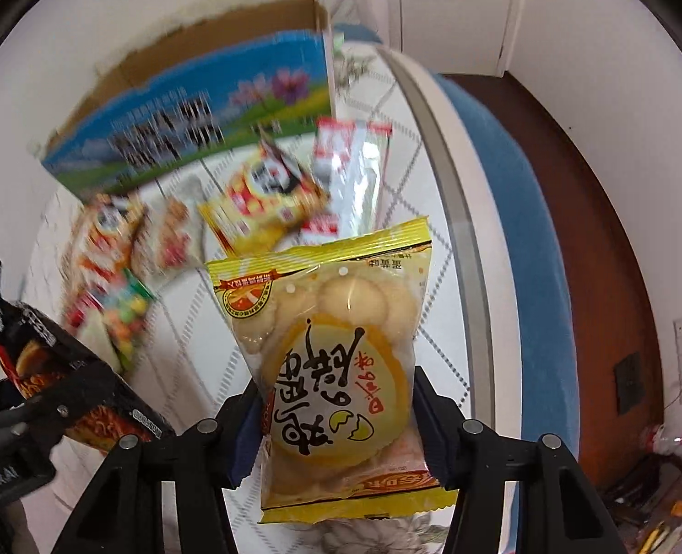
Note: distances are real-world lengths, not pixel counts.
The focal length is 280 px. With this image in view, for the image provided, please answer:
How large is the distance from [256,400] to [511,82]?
8.073 ft

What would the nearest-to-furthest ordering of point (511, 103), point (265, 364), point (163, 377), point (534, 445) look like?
point (534, 445) → point (265, 364) → point (163, 377) → point (511, 103)

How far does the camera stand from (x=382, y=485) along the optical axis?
0.075 m

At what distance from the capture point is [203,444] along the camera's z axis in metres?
0.061

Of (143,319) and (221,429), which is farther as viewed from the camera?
(143,319)

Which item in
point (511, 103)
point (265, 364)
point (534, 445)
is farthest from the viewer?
point (511, 103)

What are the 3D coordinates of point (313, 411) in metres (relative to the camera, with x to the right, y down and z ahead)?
(-0.009, 0.043, 0.082)

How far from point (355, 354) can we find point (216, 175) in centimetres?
20.9

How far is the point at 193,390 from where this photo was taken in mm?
180

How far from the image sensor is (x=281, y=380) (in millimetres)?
87

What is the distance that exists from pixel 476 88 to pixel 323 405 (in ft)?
6.810

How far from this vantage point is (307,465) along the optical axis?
78 millimetres

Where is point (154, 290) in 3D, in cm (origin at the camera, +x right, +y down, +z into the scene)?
(-16.3, 1.0, 20.4)

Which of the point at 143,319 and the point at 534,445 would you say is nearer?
the point at 534,445

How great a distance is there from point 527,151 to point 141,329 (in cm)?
174.6

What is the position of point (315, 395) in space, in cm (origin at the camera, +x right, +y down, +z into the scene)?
(-0.8, 3.8, 8.4)

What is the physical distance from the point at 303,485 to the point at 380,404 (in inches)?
1.63

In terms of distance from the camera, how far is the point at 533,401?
6.23 inches

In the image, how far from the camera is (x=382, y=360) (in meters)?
0.087

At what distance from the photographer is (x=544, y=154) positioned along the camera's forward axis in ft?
3.844

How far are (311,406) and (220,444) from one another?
3.2cm

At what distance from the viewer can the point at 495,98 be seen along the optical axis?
1.354 m

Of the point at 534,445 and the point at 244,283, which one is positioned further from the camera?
the point at 244,283
